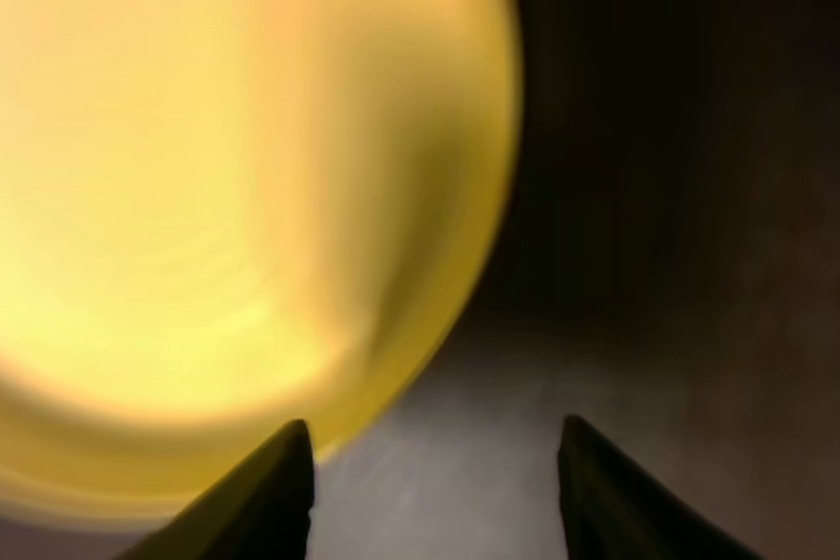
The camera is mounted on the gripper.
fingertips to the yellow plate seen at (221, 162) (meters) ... 0.086
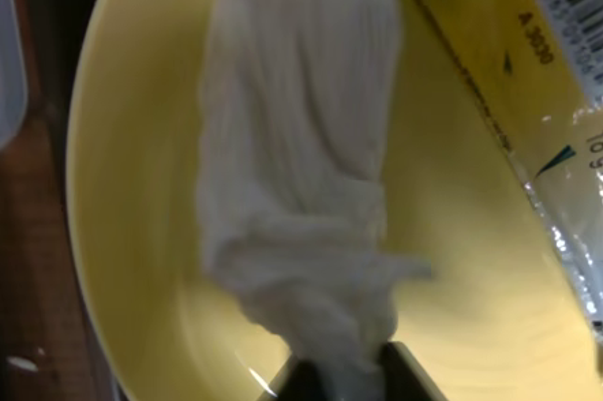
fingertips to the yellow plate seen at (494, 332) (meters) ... 0.044
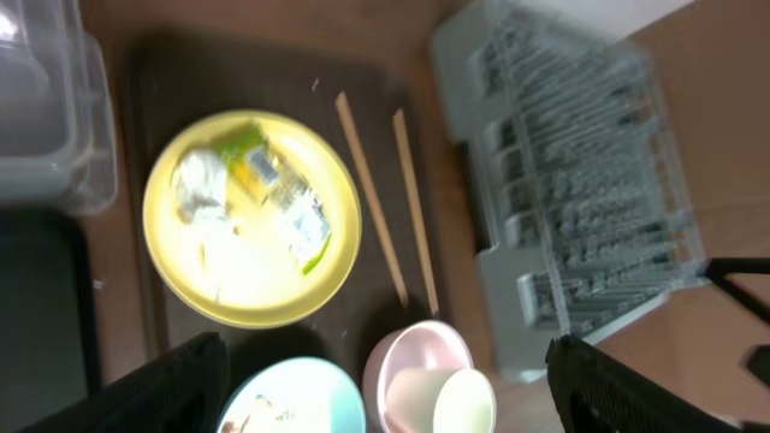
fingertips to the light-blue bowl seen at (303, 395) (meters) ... 0.279
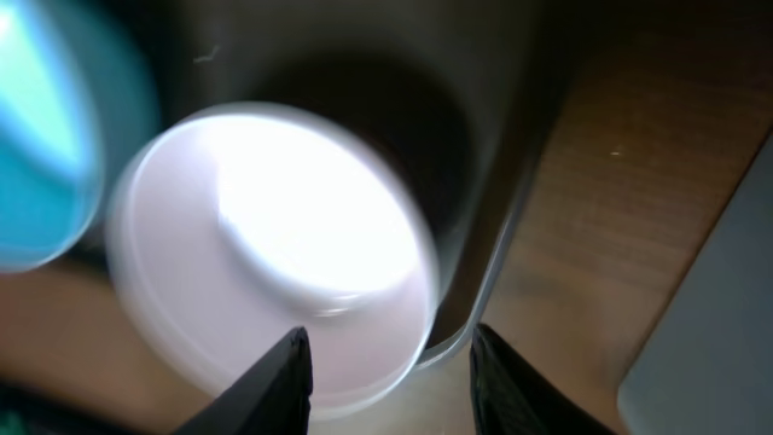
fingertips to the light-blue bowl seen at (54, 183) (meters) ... 0.190
